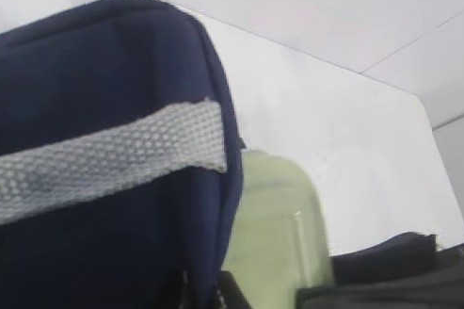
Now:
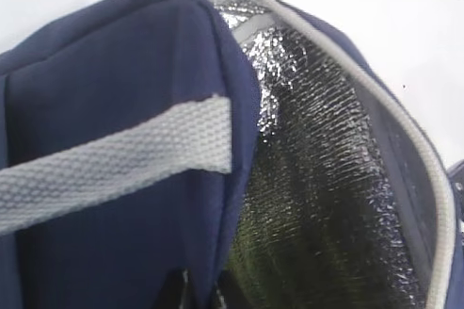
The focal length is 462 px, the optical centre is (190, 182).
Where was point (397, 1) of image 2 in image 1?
[326, 82]
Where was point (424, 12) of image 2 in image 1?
[351, 95]
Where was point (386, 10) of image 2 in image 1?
[315, 89]
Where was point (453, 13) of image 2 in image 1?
[378, 99]
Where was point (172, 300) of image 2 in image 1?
on the gripper
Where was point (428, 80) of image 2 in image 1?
[350, 155]
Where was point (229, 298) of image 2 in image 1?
on the gripper
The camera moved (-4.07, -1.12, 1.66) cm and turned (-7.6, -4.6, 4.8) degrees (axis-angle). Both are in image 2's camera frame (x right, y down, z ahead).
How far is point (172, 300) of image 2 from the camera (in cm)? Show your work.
In image 1: it moves with the camera, so can't triangulate
Estimated depth ~ 9.8 cm
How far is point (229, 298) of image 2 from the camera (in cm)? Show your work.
In image 1: it moves with the camera, so can't triangulate
Estimated depth ~ 10.0 cm
